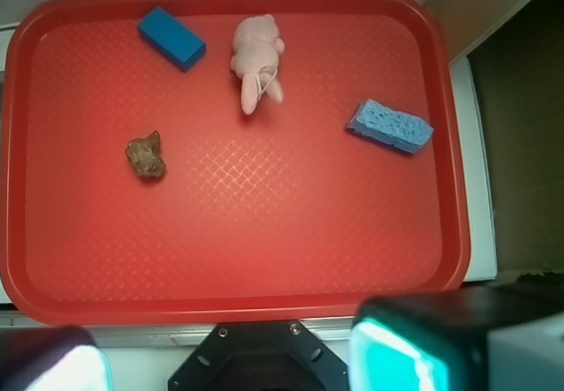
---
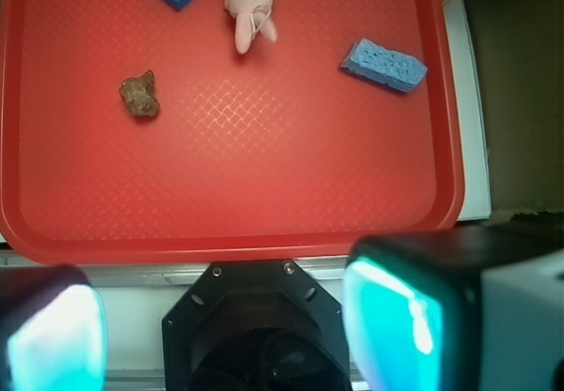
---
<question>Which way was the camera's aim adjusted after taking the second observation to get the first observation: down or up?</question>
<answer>Up</answer>
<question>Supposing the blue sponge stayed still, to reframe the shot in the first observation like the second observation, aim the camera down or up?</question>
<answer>Down</answer>
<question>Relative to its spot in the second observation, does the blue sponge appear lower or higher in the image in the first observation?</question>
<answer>Lower</answer>
